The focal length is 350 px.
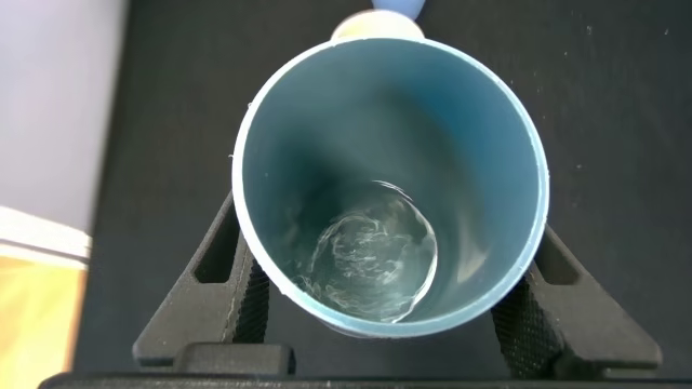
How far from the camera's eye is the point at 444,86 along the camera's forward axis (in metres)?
0.10

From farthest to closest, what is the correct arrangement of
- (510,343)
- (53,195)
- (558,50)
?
(558,50) > (53,195) > (510,343)

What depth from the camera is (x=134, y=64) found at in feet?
1.45

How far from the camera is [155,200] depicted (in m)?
0.36

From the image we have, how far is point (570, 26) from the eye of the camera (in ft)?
1.28

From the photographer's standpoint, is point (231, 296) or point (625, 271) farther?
point (625, 271)

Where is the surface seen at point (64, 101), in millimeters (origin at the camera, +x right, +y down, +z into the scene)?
(-287, -96, 361)

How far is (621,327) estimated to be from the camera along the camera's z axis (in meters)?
0.07

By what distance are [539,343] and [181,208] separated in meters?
0.35

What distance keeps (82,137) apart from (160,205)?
0.393 ft

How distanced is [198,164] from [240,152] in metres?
0.32

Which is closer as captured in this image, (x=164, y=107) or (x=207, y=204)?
(x=207, y=204)

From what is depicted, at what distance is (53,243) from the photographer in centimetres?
34.5

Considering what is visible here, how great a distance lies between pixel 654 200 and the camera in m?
0.31

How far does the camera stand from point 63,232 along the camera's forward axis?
1.126 ft

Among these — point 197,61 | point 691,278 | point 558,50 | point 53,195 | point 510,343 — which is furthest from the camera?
point 197,61

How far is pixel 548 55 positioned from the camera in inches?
14.93

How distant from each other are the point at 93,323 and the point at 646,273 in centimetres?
49.3

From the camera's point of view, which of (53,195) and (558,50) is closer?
(53,195)

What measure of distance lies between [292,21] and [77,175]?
0.30 m

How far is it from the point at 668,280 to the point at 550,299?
314 millimetres

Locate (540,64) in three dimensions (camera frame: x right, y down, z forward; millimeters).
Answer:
(218, -140, 376)

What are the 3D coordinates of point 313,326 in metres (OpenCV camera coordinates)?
(-0.023, 0.116, 0.303)
